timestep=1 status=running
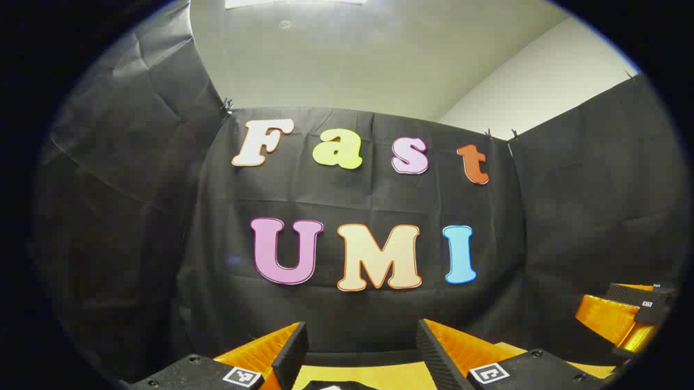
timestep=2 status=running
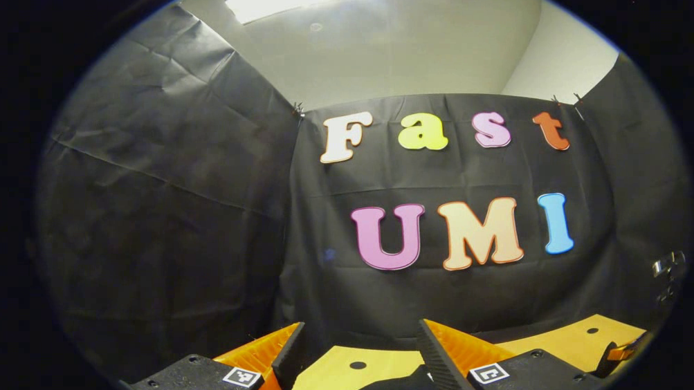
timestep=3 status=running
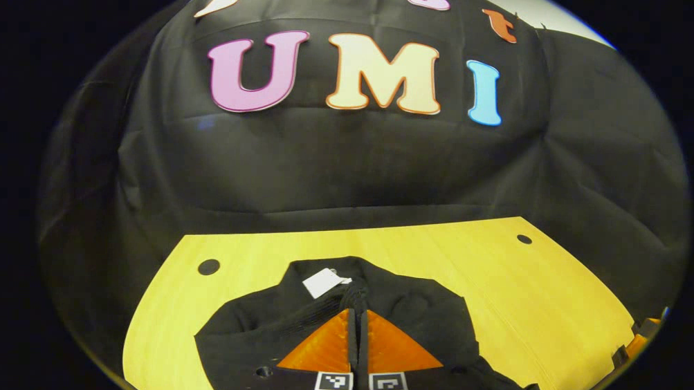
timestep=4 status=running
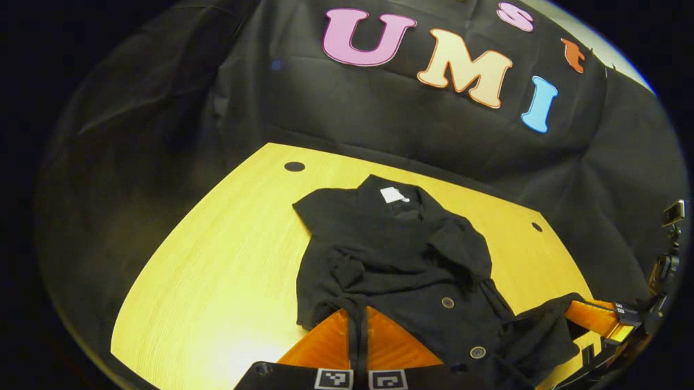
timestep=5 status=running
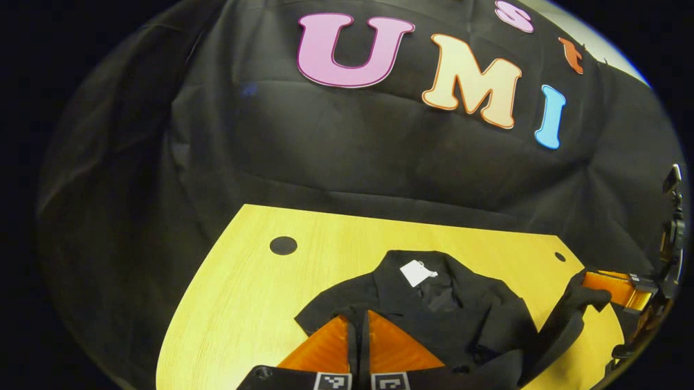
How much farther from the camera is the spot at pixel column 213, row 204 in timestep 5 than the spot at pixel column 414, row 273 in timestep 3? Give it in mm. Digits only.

290

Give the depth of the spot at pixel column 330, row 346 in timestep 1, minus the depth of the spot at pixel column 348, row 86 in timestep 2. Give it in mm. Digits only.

-1589

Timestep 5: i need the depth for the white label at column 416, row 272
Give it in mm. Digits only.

341

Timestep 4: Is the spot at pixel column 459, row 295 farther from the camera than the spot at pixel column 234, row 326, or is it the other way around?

spot at pixel column 459, row 295

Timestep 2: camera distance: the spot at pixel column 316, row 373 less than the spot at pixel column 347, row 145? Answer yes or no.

yes

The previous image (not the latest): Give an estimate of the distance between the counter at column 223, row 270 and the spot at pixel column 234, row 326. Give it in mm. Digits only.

94

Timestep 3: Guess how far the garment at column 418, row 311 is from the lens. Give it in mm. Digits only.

257

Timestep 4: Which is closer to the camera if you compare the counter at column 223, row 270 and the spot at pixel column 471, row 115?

counter at column 223, row 270

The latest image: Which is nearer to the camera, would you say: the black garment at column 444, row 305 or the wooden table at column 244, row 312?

wooden table

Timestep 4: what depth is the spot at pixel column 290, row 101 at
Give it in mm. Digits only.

749

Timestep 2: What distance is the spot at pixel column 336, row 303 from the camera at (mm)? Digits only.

850

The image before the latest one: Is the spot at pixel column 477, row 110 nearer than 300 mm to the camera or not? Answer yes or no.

no

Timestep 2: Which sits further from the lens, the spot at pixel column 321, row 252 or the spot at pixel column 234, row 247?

spot at pixel column 321, row 252

